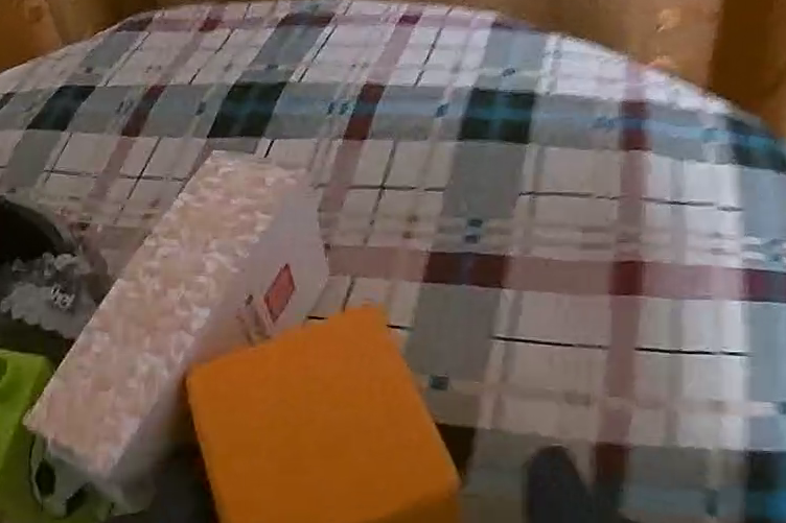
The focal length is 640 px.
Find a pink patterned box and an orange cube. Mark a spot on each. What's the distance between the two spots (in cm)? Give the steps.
Pink patterned box: pixel (231, 267), depth ~ 12.2 cm
Orange cube: pixel (336, 484), depth ~ 9.7 cm
Difference in the image plane ~ 4.1 cm
Depth difference = 12.2 - 9.7 = 2.5 cm
Distance = sqrt(difference in the image plane**2 + depth difference**2) = sqrt(4.1**2 + 2.5**2) = 4.8 cm
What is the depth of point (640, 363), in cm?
13.7
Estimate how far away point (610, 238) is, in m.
0.155
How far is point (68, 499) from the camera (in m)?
0.125
